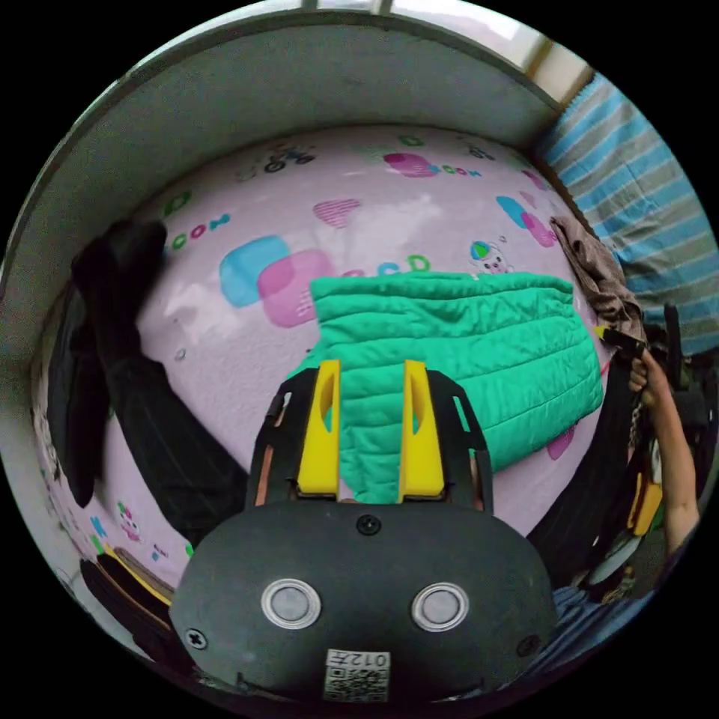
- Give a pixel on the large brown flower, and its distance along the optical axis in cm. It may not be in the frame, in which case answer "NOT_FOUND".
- NOT_FOUND
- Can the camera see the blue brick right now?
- No
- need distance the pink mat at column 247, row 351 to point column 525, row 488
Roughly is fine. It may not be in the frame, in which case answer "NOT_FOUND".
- 49 cm
